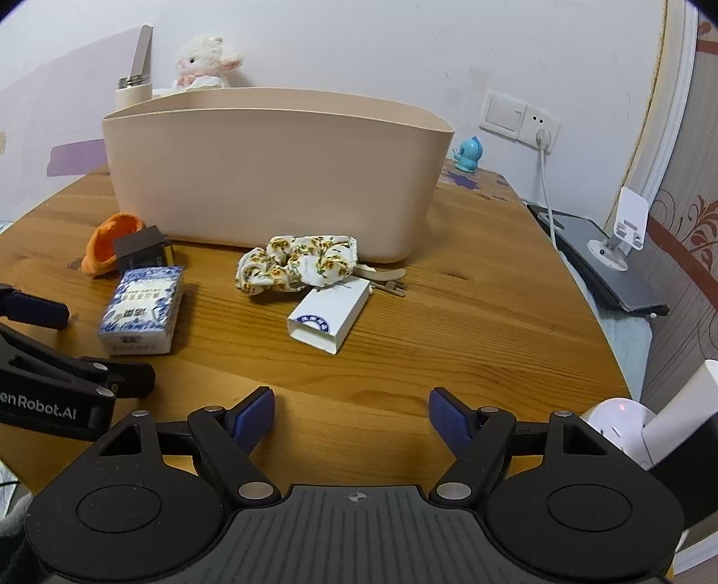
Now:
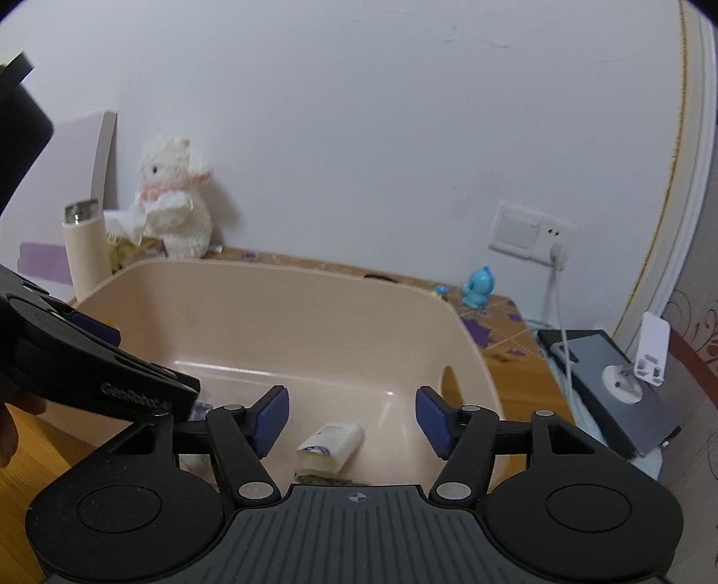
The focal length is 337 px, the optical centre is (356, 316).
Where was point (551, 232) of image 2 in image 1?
[535, 118]
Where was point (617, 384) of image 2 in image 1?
[602, 252]
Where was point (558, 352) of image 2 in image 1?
[543, 218]
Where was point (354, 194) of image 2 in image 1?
[361, 79]
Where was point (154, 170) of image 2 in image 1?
[191, 60]
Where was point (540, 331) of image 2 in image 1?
[528, 205]
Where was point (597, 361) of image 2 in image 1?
[582, 234]
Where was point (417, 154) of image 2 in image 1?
[414, 49]
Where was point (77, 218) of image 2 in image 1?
[130, 84]
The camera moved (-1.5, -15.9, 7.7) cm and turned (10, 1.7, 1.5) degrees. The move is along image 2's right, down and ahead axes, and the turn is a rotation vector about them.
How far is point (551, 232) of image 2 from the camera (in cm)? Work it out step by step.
Match in image 1: (535, 118)
Lens distortion: too large to triangulate
Estimated depth ≈ 52.5 cm
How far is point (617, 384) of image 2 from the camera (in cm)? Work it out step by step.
Match in image 1: (602, 252)
Lens distortion: too large to triangulate
Estimated depth ≈ 44.0 cm
